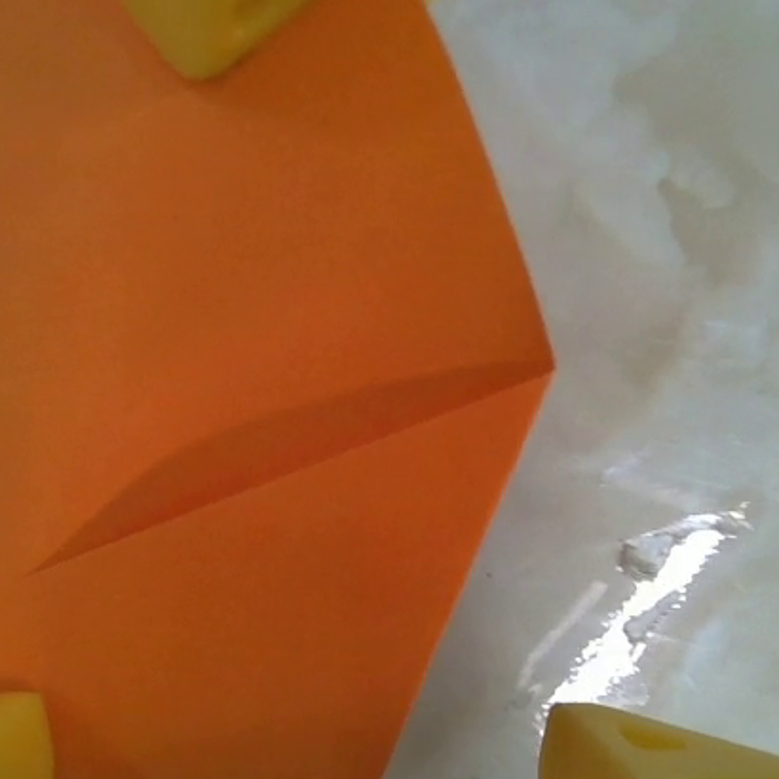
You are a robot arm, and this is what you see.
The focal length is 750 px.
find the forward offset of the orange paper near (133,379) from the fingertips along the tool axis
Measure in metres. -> Around 0.034 metres forward.
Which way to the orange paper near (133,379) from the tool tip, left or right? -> Pretty sure it's left.
